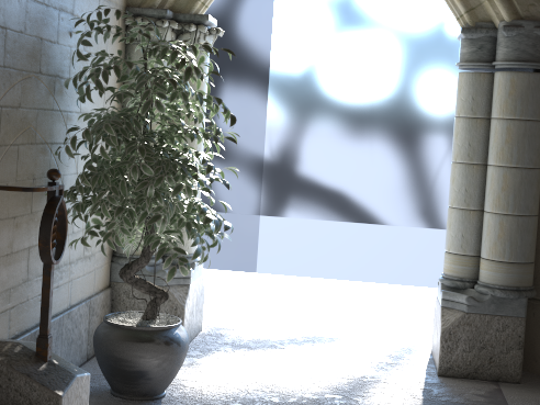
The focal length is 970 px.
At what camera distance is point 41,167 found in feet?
12.6

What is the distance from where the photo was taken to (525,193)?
15.6ft

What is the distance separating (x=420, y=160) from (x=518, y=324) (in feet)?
6.83

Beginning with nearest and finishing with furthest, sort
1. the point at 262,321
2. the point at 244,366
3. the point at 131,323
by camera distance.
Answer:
1. the point at 131,323
2. the point at 244,366
3. the point at 262,321

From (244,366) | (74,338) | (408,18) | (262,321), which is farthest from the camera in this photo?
(408,18)

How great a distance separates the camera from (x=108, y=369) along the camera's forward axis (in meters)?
4.00

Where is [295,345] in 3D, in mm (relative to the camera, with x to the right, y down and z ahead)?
(140, 776, 5329)

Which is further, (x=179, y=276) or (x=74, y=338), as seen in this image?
(x=179, y=276)

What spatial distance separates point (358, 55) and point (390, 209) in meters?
1.08

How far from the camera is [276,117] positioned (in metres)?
6.75

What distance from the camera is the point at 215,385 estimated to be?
4.37 m

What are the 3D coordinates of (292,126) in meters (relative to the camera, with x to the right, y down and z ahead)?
(0.16, -0.53, 6.74)

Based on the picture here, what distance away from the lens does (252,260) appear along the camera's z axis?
11143 millimetres

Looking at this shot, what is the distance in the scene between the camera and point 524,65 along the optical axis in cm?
470

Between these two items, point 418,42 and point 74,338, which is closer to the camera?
point 74,338

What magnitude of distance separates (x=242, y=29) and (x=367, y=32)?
87 cm

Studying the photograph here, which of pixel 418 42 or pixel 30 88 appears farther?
pixel 418 42

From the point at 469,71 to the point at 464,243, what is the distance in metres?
0.87

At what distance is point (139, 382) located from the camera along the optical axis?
157 inches

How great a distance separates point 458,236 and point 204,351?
1423 millimetres

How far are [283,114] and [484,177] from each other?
6.97 ft

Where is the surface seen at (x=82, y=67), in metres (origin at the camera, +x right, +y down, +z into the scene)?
(-0.83, -0.60, 4.27)

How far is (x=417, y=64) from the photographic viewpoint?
21.7 feet
